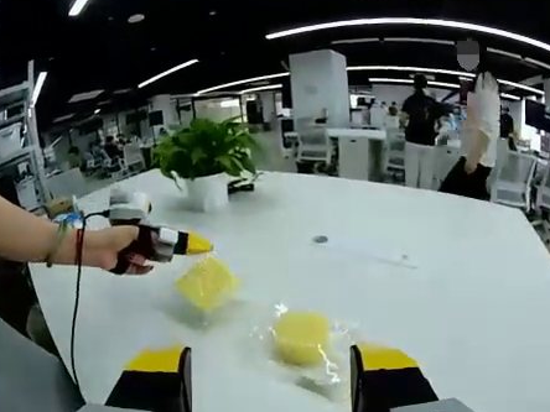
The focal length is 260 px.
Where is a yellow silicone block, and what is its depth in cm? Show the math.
Position in the image: (209, 285)
Edge pixels: (189, 301), (227, 269)
Size in the image = sqrt((227 - 189)^2 + (301 - 269)^2) = 50 px
Physical size ≈ 8.1 cm
Distance from the camera = focal length * physical size / size in the image = 260 * 8.1 / 50 = 42.1 cm
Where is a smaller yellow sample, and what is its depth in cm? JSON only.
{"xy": [300, 330], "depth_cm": 33.9}
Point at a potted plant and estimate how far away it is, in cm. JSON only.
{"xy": [203, 152], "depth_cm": 76.7}
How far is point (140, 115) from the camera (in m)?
5.160
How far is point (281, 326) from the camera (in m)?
0.354
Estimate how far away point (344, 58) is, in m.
4.916
